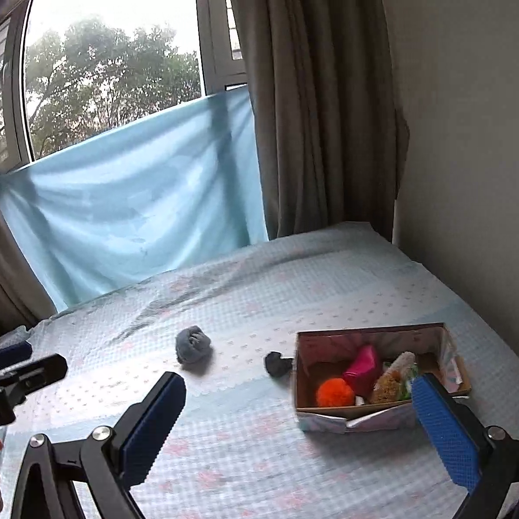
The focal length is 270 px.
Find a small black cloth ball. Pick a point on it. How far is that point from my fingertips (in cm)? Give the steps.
Where the fingertips would meet: at (297, 370), depth ≈ 12.9 cm
Small black cloth ball: at (276, 363), depth ≈ 56.8 cm
Ahead = object depth - fingertip depth = 56.8 - 12.9 = 43.9 cm
Right of the fingertips ≈ -4.0 cm
Down from the fingertips ≈ 10.9 cm
Straight-line distance = √(ahead² + right² + down²) = √(43.9² + (-4.0)² + 10.9²) = 45.4 cm
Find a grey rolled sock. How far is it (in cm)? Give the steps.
Pixel: (193, 343)
Opposite edges: (185, 328), (199, 363)
Apparent size = √((199 - 185)² + (363 - 328)²) = 38 px
Real size ≈ 8.9 cm
Distance = focal length × real size / apparent size = 270 × 8.9 / 38 = 63.2 cm
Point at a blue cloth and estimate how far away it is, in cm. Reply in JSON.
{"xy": [130, 193], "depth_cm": 88.6}
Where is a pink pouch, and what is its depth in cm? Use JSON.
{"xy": [363, 368], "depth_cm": 48.2}
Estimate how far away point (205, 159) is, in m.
0.935
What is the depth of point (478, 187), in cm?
62.4
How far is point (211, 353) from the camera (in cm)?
62.5
